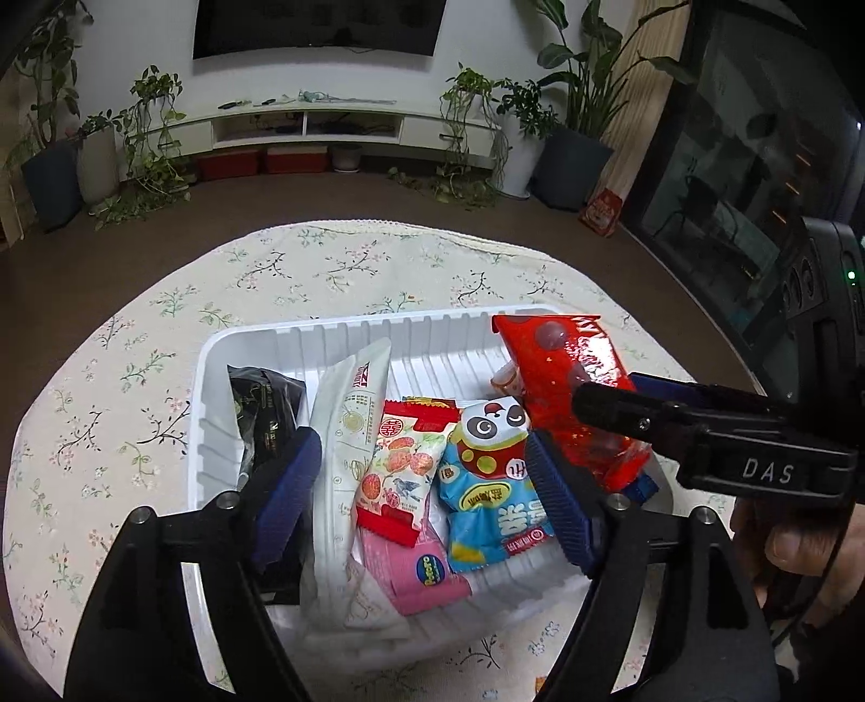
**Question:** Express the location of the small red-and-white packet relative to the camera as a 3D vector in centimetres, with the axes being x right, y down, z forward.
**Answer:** (-0.4, 4.2, 16.3)

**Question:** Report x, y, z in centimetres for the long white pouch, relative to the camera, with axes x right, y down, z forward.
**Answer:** (-3.2, 10.6, 10.5)

